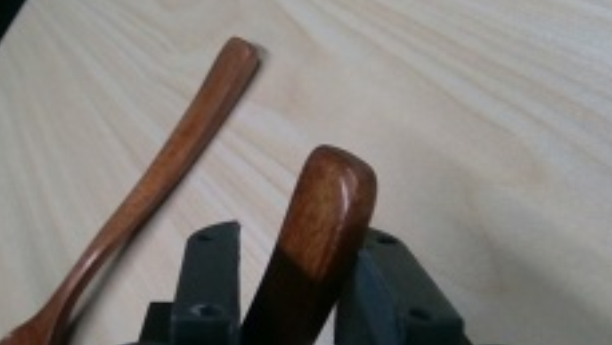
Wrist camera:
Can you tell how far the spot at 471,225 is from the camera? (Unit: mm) ~124 mm.
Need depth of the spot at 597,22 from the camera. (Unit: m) ~0.127 m.
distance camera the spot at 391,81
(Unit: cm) ~15.3 cm.
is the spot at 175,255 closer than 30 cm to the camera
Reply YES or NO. YES.
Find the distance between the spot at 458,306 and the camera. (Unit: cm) ~11.8 cm.
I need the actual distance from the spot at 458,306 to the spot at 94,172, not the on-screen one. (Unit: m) ~0.158 m.
